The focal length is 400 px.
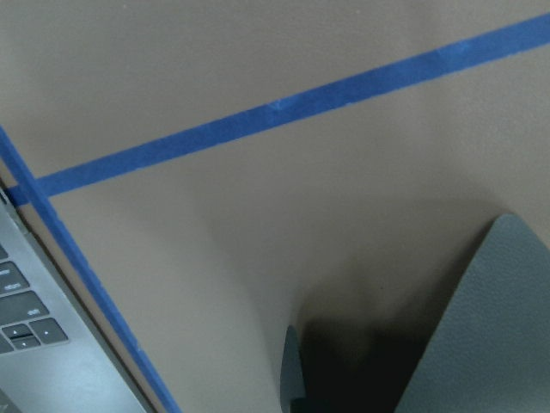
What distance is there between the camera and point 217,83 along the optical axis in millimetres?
155

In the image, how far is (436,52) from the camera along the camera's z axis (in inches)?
5.56

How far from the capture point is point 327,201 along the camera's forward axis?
17.2 centimetres

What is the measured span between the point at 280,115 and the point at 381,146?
42 mm

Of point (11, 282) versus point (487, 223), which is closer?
point (487, 223)

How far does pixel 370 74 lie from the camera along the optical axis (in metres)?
0.147

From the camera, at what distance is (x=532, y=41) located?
5.36 inches

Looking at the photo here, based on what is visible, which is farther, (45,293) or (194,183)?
(45,293)

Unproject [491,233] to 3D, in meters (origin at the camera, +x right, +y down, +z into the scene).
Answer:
(0.092, 0.012, 0.168)

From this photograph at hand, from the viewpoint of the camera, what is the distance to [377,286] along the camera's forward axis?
18.9cm

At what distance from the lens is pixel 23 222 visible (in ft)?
0.634

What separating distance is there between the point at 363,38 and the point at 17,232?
0.580 feet

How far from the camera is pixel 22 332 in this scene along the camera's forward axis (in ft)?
0.714

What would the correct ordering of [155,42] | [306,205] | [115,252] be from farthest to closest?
[115,252] > [306,205] > [155,42]

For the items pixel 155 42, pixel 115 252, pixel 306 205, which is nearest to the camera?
pixel 155 42

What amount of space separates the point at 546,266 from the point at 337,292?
0.090m

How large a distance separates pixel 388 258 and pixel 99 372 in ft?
0.573

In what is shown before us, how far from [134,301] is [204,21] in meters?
0.144

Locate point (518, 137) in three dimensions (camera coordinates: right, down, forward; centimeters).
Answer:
(9.3, -2.6, 15.1)

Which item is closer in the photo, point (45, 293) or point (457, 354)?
point (457, 354)

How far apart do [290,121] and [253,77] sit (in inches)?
0.88

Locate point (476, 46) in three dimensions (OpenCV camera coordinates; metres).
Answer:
(0.071, -0.056, 0.139)

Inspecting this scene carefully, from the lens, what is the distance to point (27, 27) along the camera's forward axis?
153 millimetres
